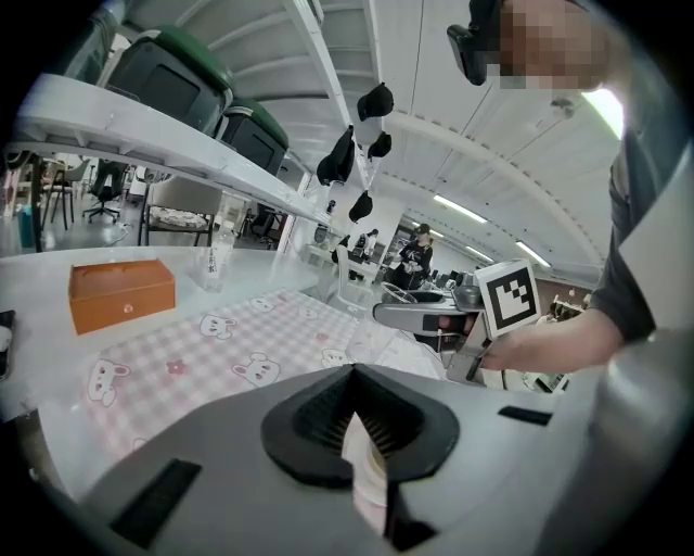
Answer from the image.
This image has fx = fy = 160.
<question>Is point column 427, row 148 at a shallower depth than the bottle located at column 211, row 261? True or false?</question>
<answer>false</answer>
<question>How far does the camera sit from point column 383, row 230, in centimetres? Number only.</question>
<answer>463.6</answer>
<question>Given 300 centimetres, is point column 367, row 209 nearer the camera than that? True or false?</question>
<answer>true</answer>
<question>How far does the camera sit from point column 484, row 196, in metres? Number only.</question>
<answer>2.391</answer>
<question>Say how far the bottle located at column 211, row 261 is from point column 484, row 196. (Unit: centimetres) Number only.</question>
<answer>392.1</answer>
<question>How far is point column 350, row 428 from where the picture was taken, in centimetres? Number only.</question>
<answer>23.1</answer>
